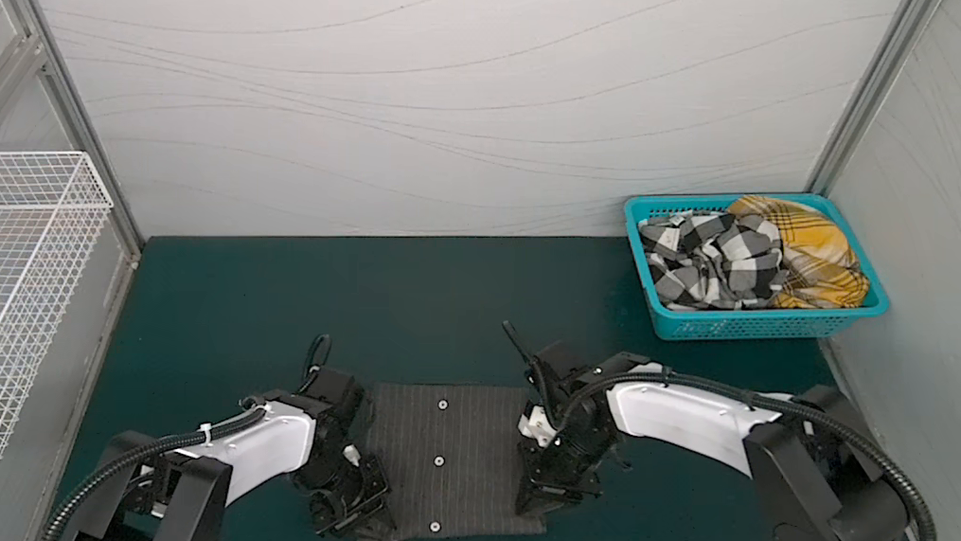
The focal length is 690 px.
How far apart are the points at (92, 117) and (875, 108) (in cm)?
120.3
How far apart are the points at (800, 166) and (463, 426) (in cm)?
73.5
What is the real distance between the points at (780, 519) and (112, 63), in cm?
101.2
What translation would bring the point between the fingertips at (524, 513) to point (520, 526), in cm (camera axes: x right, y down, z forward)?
-1.0, 0.7, -2.8
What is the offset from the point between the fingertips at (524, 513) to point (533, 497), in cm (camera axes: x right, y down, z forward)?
0.0, -4.4, -8.2
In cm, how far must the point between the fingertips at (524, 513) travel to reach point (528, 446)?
11.0
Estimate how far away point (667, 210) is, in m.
1.181
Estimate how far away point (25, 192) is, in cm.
81.4
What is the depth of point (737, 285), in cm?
106.0
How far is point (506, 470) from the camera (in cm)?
92.8
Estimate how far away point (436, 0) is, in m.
0.937
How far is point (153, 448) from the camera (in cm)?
50.6
